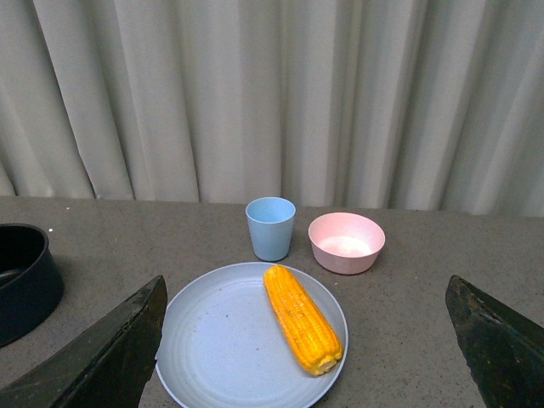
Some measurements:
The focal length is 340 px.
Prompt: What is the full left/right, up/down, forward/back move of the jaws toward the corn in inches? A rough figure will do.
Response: 1 inch to the right, 9 inches down and 6 inches forward from the fingertips.

